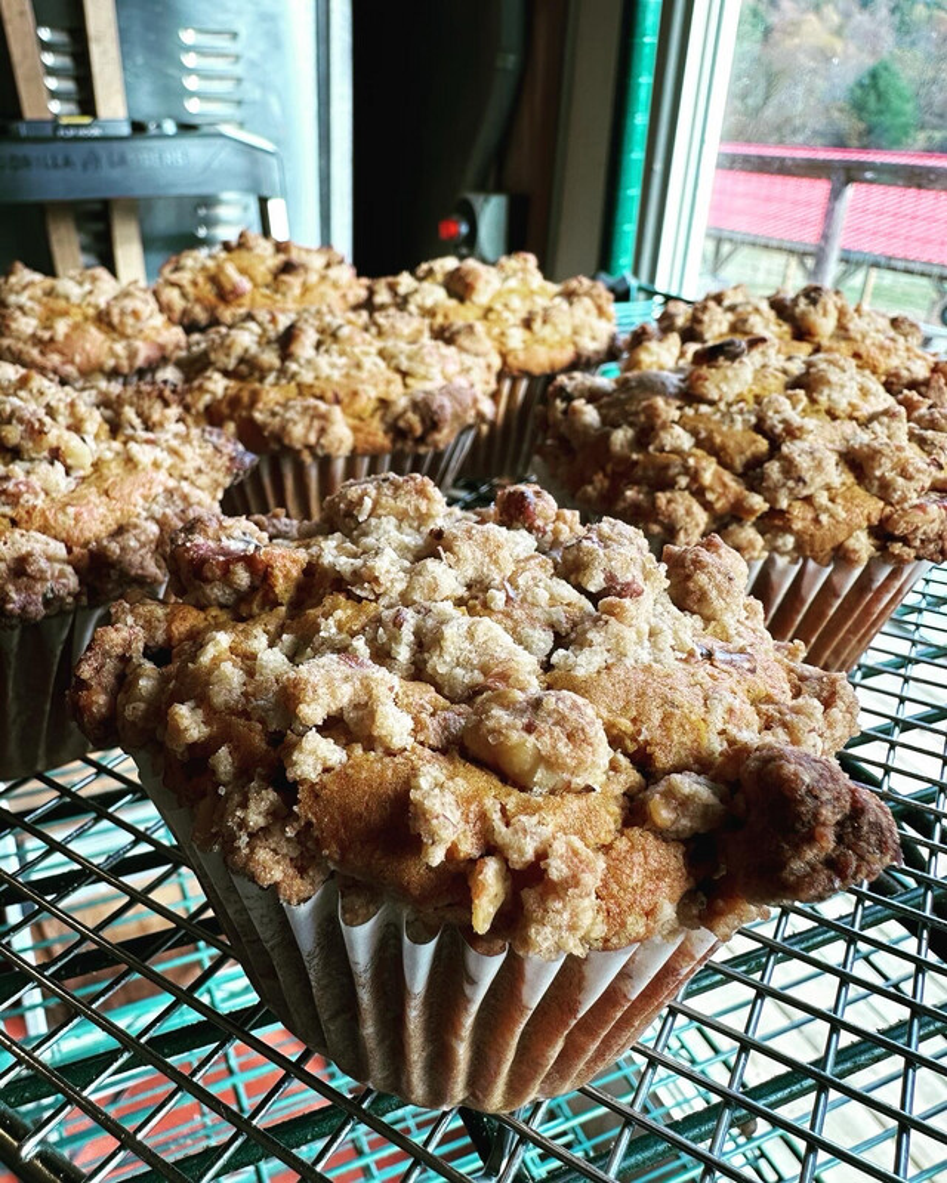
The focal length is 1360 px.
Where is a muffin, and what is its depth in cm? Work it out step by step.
Pixel: (475, 777)
Endpoints: (79, 688), (895, 859)
Span in pixels = √((895 - 79)² + (859 - 688)²) = 834 px
Actual span ≈ 10.1 cm
Depth = focal length · actual span / span in pixels = 1360 · 10.1 / 834 = 16.5 cm
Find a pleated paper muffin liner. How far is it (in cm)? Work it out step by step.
Pixel: (432, 988)
Endpoints: (224, 926), (632, 1041)
Span in pixels = √((632 - 224)² + (1041 - 926)²) = 424 px
Actual span ≈ 5.2 cm
Depth = focal length · actual span / span in pixels = 1360 · 5.2 / 424 = 16.7 cm
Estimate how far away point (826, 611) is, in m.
0.246
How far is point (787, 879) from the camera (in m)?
0.146
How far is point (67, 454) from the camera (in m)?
0.230
